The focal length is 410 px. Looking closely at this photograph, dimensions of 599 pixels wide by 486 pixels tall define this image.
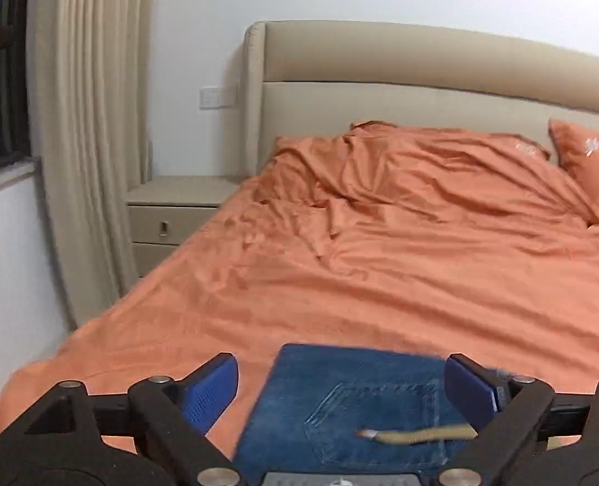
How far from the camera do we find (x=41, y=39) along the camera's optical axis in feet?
3.409

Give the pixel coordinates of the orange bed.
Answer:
[449,279]

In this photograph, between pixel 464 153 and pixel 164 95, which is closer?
pixel 464 153

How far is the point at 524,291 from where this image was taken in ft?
2.348

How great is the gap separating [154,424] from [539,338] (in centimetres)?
65.1

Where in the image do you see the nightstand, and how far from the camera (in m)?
(173,213), 1.544 m

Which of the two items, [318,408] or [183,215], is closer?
[318,408]

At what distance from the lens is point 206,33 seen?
1.630 meters

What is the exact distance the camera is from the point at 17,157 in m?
1.209

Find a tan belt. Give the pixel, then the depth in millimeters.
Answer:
[421,436], 372 millimeters

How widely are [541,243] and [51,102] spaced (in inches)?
60.09

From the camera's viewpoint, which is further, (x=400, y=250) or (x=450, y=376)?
(x=400, y=250)

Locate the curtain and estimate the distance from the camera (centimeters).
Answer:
[91,114], 128.6 centimeters

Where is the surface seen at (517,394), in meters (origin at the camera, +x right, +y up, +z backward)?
(0.051, -0.036, -0.082)

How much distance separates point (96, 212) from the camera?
4.565ft

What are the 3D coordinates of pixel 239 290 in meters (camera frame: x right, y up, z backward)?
(-0.104, -0.082, -0.701)

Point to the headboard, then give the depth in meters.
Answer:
(449,76), 1.406 meters

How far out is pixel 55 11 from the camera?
3.267ft

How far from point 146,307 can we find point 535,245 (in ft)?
2.907

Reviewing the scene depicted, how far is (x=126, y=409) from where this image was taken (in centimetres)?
8.8

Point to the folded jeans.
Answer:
(355, 411)

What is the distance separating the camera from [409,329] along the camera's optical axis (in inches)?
23.71

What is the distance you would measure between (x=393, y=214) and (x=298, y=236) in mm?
281
